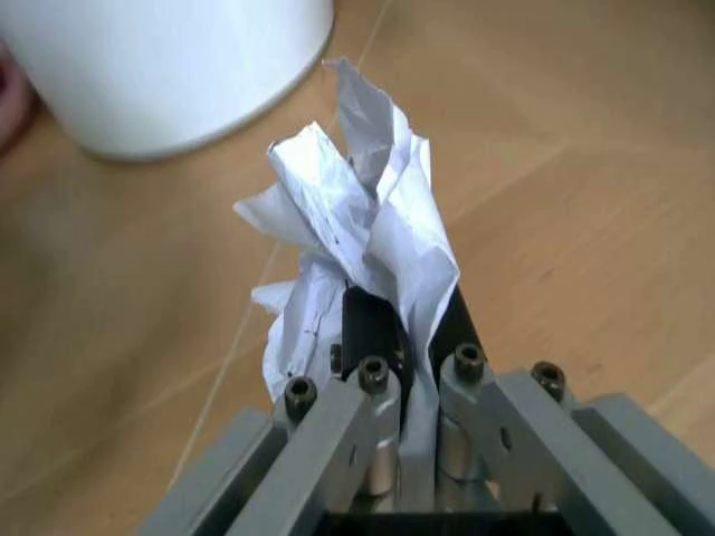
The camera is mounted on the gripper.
Of the crumpled tissue at 358,239 and point 186,76, the one in front from the camera's view is the crumpled tissue at 358,239.
Of point 320,225 and point 120,82, the more distant from the viewpoint is point 120,82.
The real-world distance between the crumpled tissue at 358,239 and point 105,76 is approximately 309 mm.
The z-distance from the camera to point 88,142 is 368 mm.
Point 37,144 is at a depth of 416 mm.
Point 60,333 sits 275 mm from the camera.
In camera coordinates, point 105,76 has a depth of 312 mm.
